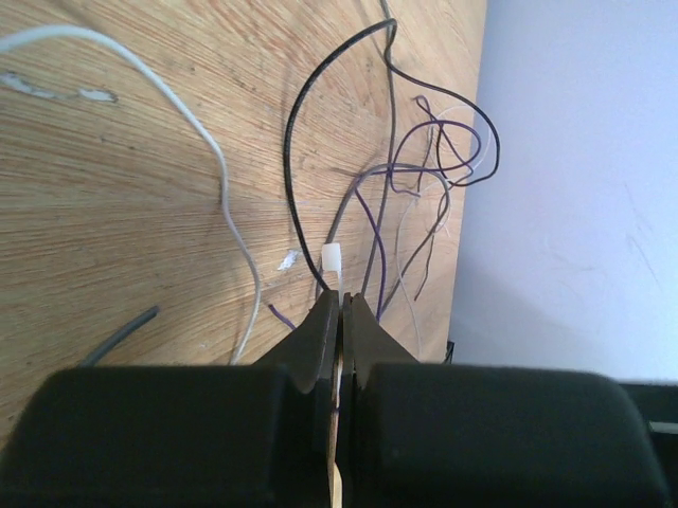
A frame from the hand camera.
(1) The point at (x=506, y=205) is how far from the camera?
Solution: approx. 68.4 centimeters
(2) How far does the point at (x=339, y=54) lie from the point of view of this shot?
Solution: approx. 19.9 centimeters
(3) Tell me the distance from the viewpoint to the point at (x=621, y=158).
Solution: approx. 60.5 centimeters
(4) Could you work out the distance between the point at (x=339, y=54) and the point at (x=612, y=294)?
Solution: approx. 64.1 centimeters
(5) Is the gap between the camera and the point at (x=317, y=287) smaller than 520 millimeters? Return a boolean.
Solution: true
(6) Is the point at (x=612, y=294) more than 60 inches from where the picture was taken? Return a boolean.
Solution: false
